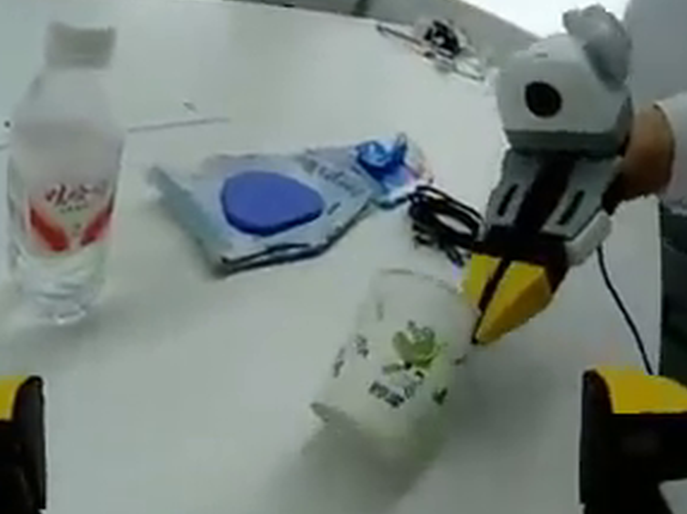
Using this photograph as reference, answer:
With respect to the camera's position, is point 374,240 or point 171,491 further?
point 374,240

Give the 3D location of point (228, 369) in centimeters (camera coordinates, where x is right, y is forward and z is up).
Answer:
(-6.9, 30.0, -7.0)

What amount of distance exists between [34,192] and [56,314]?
0.300 ft

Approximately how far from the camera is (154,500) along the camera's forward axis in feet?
0.701

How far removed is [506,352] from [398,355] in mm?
213

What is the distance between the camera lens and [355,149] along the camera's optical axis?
2.059ft

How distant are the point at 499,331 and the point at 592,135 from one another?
4.82 inches

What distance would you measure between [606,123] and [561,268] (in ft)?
0.280

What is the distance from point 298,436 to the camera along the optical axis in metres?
0.279

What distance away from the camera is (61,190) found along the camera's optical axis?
0.677 feet

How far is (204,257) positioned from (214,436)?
0.507ft

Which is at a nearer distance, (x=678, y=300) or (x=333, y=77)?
(x=333, y=77)

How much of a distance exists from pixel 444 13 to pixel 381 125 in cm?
198.2

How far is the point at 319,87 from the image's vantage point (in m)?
0.809

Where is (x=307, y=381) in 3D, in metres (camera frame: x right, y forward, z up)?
(-0.022, 0.316, -0.080)

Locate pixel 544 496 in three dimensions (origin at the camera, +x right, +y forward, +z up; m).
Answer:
(0.134, 0.296, -0.167)

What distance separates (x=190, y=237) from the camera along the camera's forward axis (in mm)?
382

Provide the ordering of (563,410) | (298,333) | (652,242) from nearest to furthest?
(298,333), (563,410), (652,242)

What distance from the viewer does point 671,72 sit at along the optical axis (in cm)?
186.2

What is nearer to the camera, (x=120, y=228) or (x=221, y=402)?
(x=221, y=402)

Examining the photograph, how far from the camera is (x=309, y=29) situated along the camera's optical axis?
47.02 inches

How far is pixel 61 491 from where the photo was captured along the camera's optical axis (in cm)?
19.4

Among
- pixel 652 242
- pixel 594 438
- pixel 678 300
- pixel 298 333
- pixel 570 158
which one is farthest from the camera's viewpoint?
pixel 678 300
